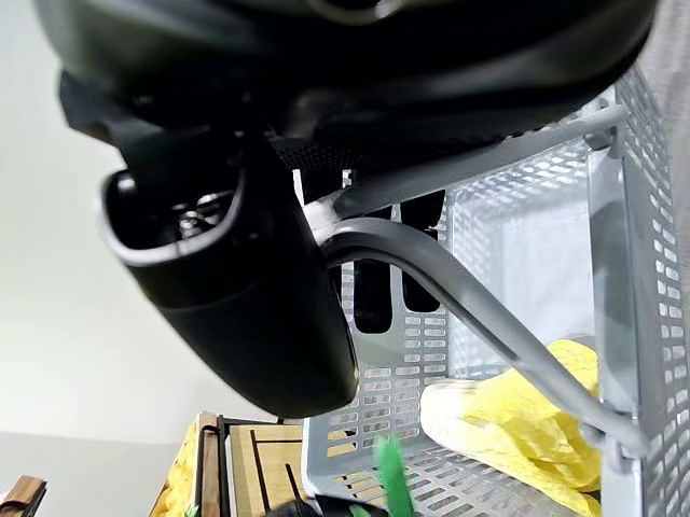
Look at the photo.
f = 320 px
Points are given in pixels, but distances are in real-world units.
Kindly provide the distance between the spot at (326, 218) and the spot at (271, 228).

3.8 centimetres

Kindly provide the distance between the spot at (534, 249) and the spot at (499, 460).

20.7 centimetres

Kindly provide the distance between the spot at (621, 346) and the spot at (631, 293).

2.2 centimetres

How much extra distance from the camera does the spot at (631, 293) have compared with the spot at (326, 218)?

4.1 centimetres

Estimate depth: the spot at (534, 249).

34.4 centimetres

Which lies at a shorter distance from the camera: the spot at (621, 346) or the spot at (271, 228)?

The spot at (271, 228)

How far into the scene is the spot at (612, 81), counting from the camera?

5.5 centimetres

